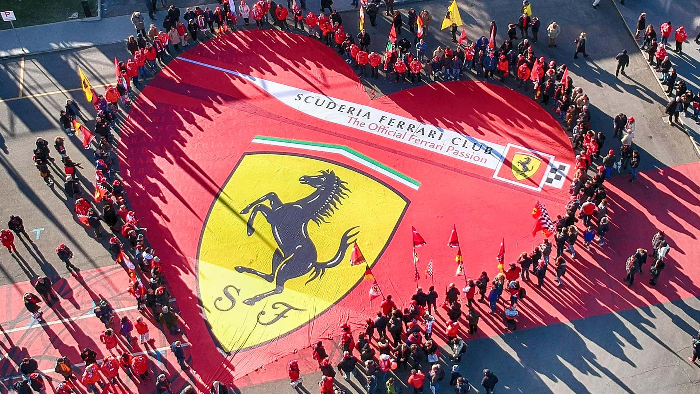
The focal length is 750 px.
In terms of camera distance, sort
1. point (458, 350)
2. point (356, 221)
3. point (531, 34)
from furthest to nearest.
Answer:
point (531, 34), point (356, 221), point (458, 350)

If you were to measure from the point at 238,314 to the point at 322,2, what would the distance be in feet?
59.5

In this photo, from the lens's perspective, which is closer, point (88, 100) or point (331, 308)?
point (331, 308)

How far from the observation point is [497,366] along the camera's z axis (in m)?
23.8

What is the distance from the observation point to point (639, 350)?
23844 mm

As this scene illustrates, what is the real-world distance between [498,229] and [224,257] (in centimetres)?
1017

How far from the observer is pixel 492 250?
27.0 metres

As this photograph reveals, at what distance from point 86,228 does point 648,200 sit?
21.6m

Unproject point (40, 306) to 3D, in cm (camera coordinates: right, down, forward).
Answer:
(-1108, 392, 2670)

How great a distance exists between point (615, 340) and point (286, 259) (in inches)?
456

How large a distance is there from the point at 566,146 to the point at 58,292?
67.0 ft

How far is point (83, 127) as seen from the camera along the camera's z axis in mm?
30031

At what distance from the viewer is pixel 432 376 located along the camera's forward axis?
22422 millimetres

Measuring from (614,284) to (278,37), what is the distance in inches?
777

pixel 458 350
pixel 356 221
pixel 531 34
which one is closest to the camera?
pixel 458 350

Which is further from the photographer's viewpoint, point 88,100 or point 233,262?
point 88,100

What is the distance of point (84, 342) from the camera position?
25.5 metres

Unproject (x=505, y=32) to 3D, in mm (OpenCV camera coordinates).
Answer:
(7571, -7979, 36219)

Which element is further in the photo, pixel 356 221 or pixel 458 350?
pixel 356 221

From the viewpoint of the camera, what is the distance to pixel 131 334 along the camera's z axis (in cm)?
2566

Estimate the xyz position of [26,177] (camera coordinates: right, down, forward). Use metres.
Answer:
(-13.53, -0.81, 31.14)

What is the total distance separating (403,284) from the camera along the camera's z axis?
26172 millimetres

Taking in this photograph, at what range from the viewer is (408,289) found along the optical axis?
26.0m
